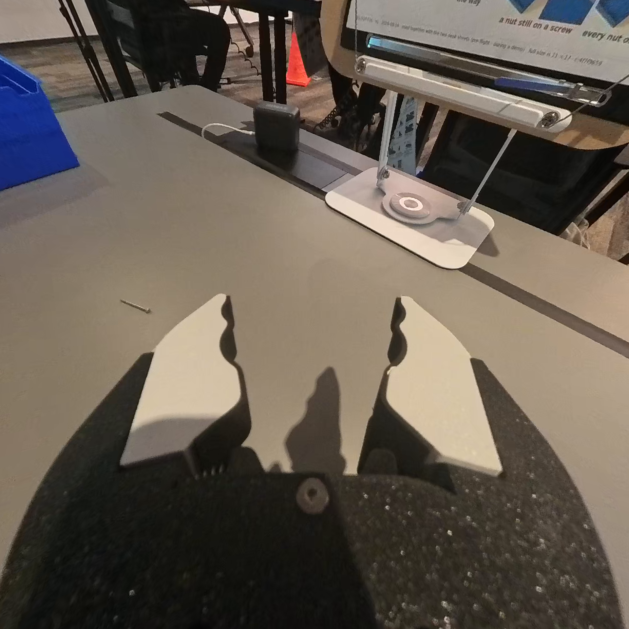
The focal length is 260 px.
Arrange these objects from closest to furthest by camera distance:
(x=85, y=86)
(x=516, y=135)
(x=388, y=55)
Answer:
(x=388, y=55) → (x=516, y=135) → (x=85, y=86)

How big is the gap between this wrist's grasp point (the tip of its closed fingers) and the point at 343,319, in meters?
0.142

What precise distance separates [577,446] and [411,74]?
375mm

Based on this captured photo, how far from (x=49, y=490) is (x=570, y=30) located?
1.270 ft

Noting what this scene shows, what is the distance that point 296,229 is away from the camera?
0.363 meters

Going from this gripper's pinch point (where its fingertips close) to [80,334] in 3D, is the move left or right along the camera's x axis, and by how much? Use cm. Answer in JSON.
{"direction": "left", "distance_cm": 22.1}

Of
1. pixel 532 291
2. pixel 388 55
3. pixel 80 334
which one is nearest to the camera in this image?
pixel 80 334

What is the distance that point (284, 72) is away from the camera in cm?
202.8

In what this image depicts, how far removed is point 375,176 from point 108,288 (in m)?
0.424

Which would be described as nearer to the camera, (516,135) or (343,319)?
(343,319)

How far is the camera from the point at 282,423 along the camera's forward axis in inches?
8.54

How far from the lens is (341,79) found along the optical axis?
76.87 inches

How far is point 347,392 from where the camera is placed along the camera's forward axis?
235 millimetres

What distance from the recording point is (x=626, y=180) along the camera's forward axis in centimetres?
122.7

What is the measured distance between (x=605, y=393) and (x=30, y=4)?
18.610ft

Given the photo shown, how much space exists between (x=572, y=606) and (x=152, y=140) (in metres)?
0.656

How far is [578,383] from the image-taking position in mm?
257

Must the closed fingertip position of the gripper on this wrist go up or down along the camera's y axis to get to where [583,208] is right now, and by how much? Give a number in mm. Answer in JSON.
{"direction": "up", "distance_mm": 344}

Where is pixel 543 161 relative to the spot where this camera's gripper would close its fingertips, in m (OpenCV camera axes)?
(0.671, -0.442, 0.632)

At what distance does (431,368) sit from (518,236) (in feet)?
1.400

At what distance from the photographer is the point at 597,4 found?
191 mm

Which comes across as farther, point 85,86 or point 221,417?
point 85,86

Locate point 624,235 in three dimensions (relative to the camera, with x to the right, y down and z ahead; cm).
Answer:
(203.2, -51.9, 173.1)

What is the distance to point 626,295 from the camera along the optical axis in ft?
1.093

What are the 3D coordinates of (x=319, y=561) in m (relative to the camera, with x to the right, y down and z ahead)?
(0.001, 0.039, 0.042)

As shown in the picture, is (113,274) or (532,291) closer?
(113,274)

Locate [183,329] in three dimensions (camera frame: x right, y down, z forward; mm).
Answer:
(-49, 6, 98)
